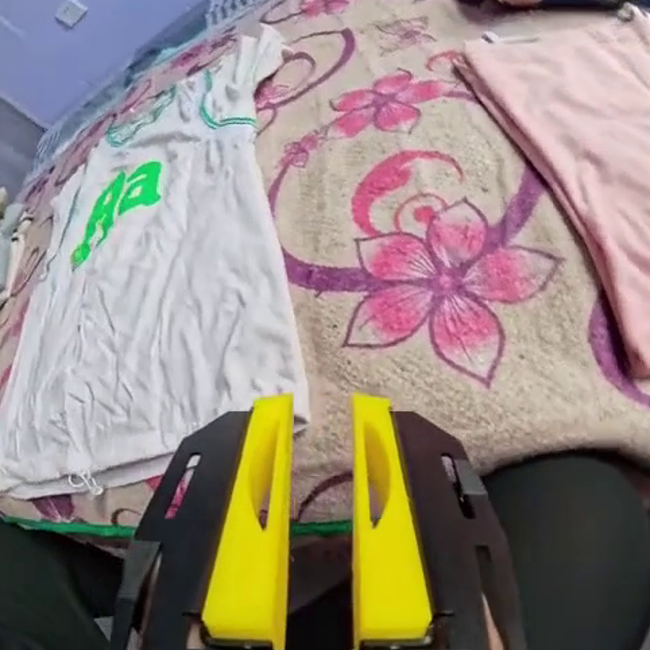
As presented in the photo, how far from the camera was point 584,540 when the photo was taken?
0.134m

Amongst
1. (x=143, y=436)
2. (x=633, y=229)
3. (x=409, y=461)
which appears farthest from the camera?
(x=143, y=436)

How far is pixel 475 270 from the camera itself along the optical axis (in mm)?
228

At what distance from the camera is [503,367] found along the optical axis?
19.5cm

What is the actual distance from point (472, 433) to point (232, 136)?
40.2 centimetres

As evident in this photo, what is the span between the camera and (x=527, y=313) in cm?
20.5

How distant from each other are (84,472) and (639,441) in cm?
44.9

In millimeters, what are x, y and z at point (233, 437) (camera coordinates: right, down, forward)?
(-24, 29, 95)

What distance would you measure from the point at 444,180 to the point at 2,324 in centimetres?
84.2

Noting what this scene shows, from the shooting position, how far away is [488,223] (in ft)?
0.786

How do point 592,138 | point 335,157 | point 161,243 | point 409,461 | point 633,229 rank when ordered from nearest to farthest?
point 409,461 → point 633,229 → point 592,138 → point 335,157 → point 161,243

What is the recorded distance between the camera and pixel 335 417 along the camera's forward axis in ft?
0.749

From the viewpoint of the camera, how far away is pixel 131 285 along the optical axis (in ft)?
1.286

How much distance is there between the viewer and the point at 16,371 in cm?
46.7

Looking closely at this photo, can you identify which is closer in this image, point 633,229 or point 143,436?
point 633,229

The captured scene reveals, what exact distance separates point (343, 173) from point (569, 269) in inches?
7.77

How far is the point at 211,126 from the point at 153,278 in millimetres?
236

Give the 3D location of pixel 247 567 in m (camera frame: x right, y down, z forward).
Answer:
(-0.015, 0.045, 0.060)

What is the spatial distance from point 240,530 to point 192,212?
0.387 meters

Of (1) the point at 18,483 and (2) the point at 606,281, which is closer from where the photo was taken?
(2) the point at 606,281

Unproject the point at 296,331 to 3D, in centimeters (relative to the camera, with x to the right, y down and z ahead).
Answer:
(-2.0, 0.4, 26.4)

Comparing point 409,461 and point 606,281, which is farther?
point 606,281

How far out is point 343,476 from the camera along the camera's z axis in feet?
0.742
